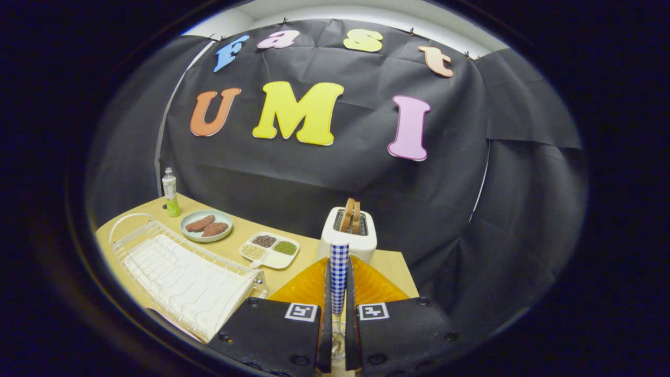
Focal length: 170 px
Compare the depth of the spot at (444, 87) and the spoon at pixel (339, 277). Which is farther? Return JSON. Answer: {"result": "spot at (444, 87)"}
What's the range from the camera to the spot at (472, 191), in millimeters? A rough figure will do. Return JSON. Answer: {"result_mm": 604}
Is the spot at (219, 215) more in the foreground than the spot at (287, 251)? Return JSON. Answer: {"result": false}
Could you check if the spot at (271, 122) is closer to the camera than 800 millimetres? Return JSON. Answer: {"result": true}
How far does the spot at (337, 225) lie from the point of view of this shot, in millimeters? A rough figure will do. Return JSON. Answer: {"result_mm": 384}
